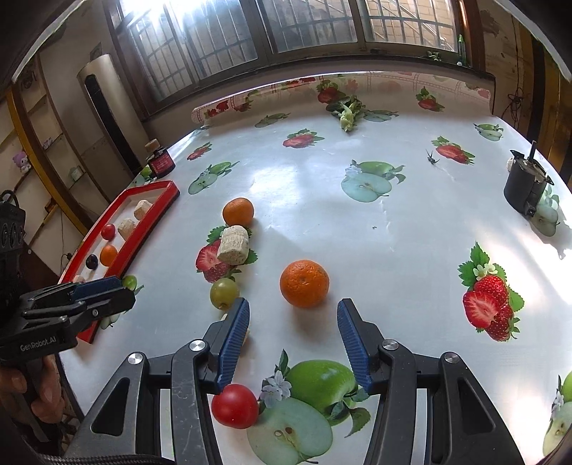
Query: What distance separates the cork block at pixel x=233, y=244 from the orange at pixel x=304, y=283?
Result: The real-world distance between the cork block at pixel x=233, y=244 and the orange at pixel x=304, y=283 is approximately 3.1 inches.
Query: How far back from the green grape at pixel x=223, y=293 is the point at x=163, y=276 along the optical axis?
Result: The extra depth of the point at x=163, y=276 over the green grape at pixel x=223, y=293 is 2.3 inches.
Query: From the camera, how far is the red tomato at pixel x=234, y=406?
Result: The camera sees the red tomato at pixel x=234, y=406 at a depth of 4.2 inches.
